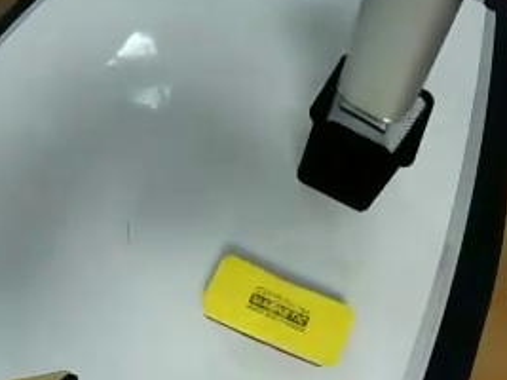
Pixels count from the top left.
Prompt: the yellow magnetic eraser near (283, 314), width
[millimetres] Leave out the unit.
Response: 48

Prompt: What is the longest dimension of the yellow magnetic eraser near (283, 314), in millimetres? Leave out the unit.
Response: 109

